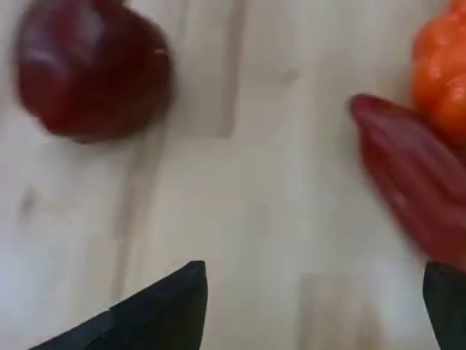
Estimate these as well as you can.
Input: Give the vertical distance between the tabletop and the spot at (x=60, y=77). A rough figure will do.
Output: Its height is 2 in.
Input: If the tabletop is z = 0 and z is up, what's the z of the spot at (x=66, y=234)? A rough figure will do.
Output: Its height is 0 in.
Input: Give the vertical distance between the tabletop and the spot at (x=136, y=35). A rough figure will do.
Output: It's 2 in up.
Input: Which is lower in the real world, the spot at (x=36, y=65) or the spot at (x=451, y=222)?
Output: It's the spot at (x=451, y=222).
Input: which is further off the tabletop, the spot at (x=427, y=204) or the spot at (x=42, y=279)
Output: The spot at (x=427, y=204) is higher.
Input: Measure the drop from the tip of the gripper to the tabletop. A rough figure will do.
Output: The drop is 4 in.
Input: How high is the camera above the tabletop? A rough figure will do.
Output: It's 8 in up.
